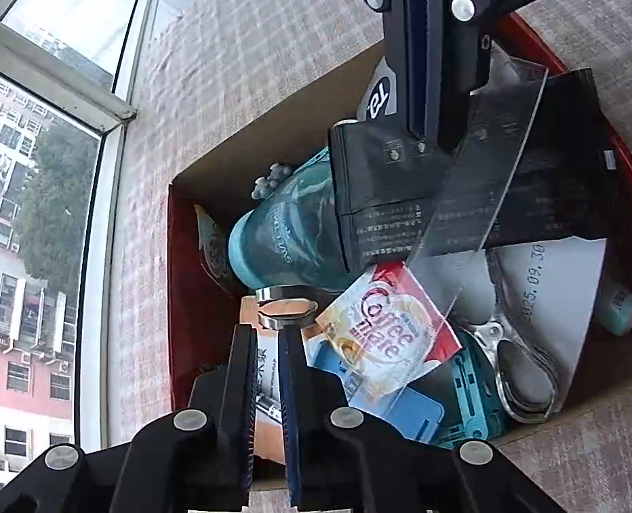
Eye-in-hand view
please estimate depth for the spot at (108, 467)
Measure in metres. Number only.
0.066
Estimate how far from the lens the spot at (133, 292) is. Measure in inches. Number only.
19.2
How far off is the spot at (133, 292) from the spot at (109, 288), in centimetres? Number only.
6.9
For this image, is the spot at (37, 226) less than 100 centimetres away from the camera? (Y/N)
Y.
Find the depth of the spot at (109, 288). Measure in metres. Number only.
0.527
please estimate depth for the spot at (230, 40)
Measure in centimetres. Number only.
55.9
